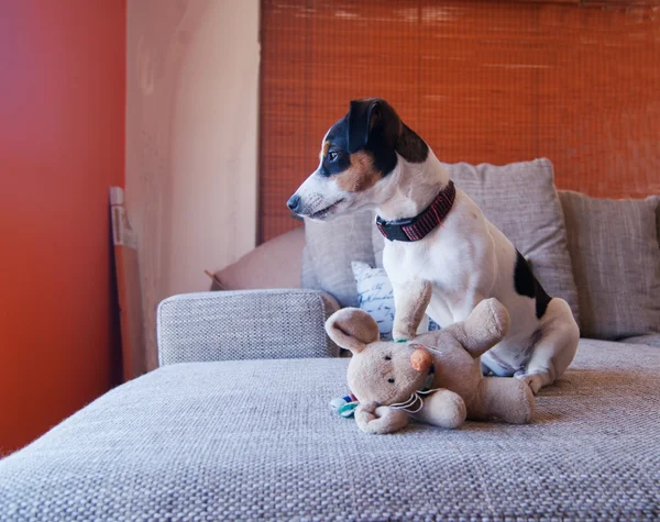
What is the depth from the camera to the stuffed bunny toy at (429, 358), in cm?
83.6
